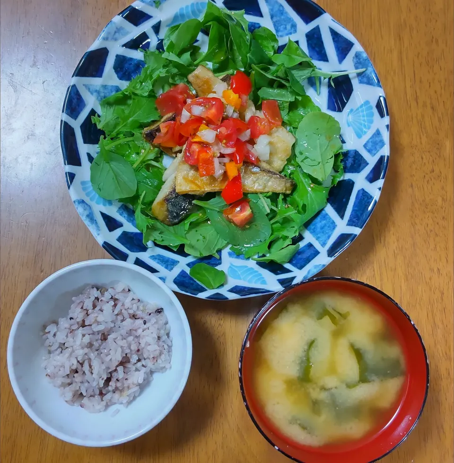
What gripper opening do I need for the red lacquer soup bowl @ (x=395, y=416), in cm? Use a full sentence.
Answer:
The physical width of the red lacquer soup bowl @ (x=395, y=416) comes out to 11.9 cm.
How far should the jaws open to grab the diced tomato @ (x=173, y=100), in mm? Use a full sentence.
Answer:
The diced tomato @ (x=173, y=100) measures 19 mm across.
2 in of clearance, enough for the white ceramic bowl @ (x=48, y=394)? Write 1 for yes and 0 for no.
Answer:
0
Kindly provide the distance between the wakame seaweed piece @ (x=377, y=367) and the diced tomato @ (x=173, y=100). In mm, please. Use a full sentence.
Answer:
Measured point to point, the wakame seaweed piece @ (x=377, y=367) and the diced tomato @ (x=173, y=100) are 220 mm apart.
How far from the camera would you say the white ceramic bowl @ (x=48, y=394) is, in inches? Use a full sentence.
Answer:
Seen from the camera, the white ceramic bowl @ (x=48, y=394) lies at a depth of 15.3 in.
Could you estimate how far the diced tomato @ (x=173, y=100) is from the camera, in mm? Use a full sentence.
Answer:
The distance from the camera to the diced tomato @ (x=173, y=100) is 423 mm.
